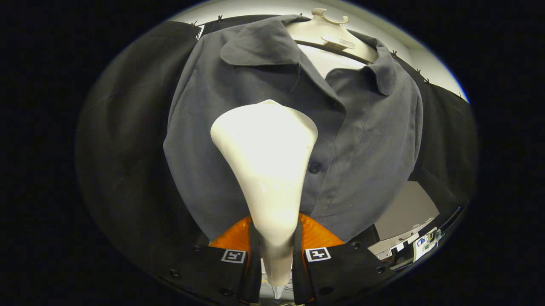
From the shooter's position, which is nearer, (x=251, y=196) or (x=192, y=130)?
(x=251, y=196)

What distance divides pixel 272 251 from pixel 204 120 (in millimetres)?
181

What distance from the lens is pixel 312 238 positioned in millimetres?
89

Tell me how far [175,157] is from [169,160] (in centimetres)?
1.4

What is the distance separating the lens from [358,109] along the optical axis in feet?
0.468

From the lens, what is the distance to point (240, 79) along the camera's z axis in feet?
0.409

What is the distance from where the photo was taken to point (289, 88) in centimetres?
13.2

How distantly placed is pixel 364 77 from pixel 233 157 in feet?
0.603

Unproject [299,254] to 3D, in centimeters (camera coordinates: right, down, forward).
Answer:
(1.5, 7.2, 7.0)

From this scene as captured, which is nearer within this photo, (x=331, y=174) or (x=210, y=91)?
(x=210, y=91)

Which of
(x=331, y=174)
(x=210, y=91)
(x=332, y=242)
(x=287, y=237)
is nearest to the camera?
(x=332, y=242)

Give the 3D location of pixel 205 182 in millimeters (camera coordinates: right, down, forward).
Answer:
(-105, 41, 184)

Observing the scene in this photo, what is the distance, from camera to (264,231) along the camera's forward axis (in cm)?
10.3

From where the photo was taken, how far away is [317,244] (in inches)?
3.14

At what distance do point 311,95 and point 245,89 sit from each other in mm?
70

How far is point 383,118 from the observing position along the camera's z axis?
0.146 m

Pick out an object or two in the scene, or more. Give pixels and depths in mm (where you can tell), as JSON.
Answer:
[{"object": "grey shirt", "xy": [362, 140], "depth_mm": 163}, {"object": "white garment steamer", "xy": [267, 169], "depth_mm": 110}, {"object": "cluttered bench", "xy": [408, 246]}, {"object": "cream hanger", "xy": [330, 36]}]

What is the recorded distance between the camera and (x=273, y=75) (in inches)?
4.77
